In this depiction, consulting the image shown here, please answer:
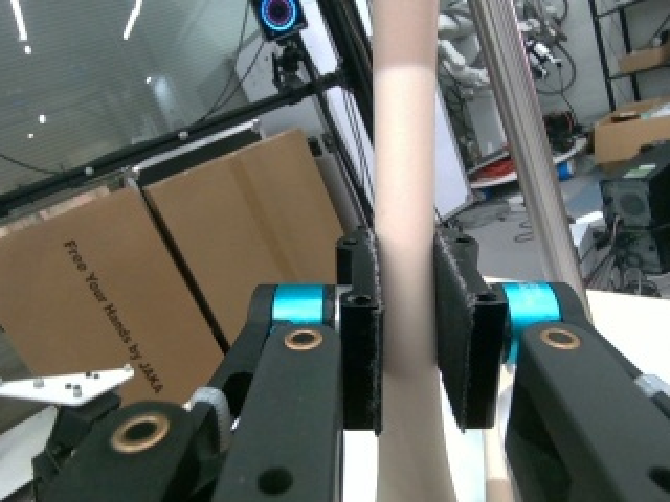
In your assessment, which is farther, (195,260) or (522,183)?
(195,260)

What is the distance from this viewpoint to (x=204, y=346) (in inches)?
79.06

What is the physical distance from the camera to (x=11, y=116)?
2.349 m

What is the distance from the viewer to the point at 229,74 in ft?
9.279

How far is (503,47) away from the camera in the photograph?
8.13 inches

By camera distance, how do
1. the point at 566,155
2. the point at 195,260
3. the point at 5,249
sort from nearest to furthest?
the point at 5,249, the point at 195,260, the point at 566,155

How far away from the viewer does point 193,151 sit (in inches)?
82.85

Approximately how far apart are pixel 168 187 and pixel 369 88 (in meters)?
0.944

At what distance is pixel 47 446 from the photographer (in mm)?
345

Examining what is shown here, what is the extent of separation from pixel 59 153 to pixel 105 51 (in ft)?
2.015

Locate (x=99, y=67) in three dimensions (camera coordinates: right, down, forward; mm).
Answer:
(-1276, -996, 2508)

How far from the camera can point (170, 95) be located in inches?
105.62

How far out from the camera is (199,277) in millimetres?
1962

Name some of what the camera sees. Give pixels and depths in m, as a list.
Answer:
- tall pole (514, 134): 0.220 m

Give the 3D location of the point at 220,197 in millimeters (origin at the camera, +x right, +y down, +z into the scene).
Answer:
(-488, -230, 1978)

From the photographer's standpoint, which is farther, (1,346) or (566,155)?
(566,155)

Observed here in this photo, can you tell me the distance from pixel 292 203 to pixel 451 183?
1.061 meters

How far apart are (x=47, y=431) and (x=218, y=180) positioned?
137.7 cm
